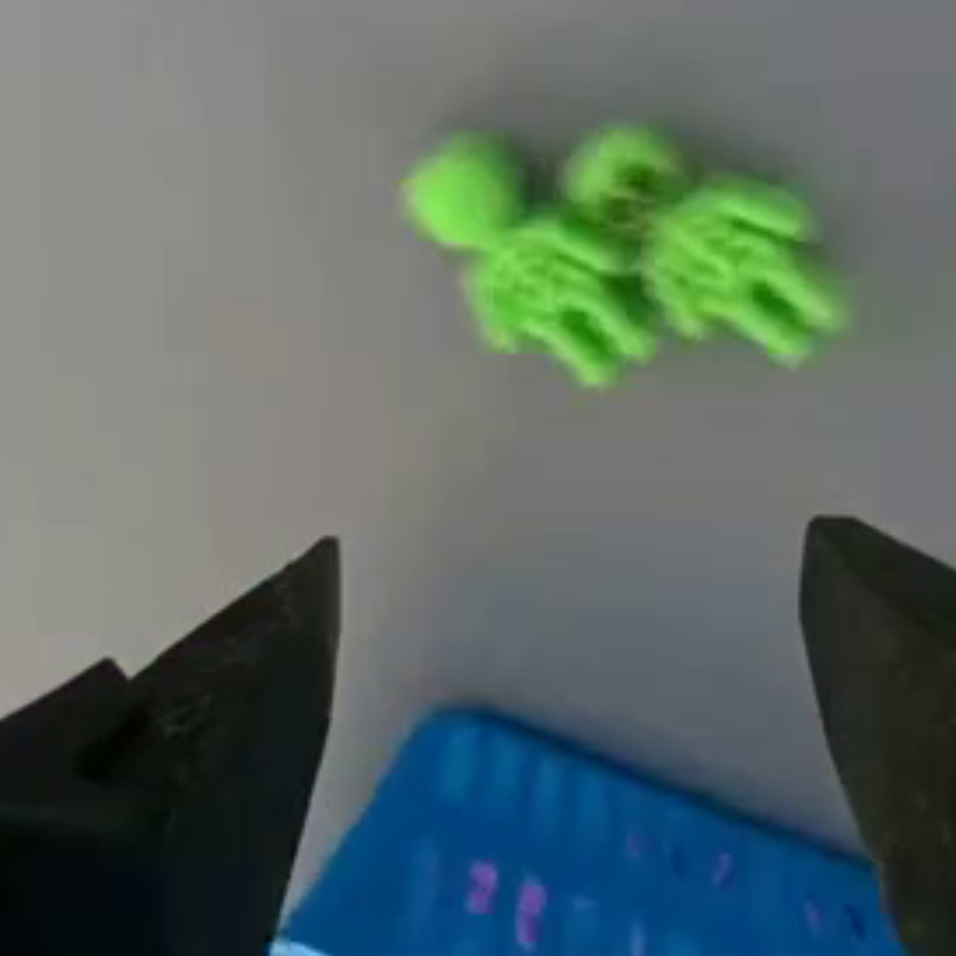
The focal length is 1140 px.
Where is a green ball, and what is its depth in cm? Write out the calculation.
Location: (467, 180)
Endpoints: (427, 233), (509, 152)
Span in the image = sqrt((509 - 427)**2 + (233 - 152)**2) = 115 px
True span ~ 1.4 cm
Depth = focal length * true span / span in the image = 1140 * 1.4 / 115 = 13.9 cm
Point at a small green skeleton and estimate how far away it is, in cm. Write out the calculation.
Location: (544, 281)
Endpoints: (414, 176), (638, 361)
Span in the image = sqrt((638 - 414)**2 + (361 - 176)**2) = 291 px
True span ~ 3.6 cm
Depth = focal length * true span / span in the image = 1140 * 3.6 / 291 = 14.1 cm
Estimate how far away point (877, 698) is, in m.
0.090
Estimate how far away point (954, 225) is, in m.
0.136
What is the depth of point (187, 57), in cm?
14.7
